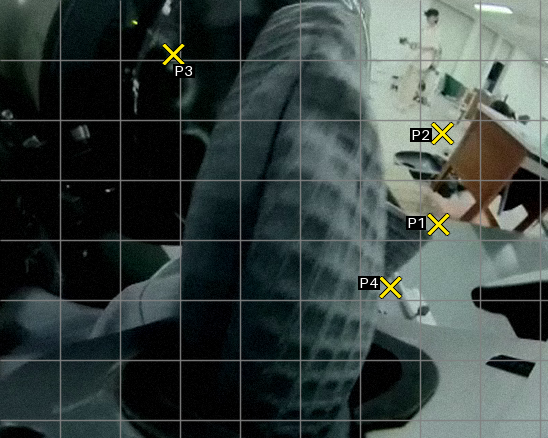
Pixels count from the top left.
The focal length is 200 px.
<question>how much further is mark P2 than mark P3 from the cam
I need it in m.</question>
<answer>Around 2.176 metres deeper.</answer>
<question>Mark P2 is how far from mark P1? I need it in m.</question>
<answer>Roughly 2.557 metres.</answer>
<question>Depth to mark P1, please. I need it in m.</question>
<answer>Roughly 0.764 metres.</answer>
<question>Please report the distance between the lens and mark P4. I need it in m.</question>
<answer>Roughly 0.575 metres from the viewpoint.</answer>
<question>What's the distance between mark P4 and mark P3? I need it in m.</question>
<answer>It's about 0.714 metres.</answer>
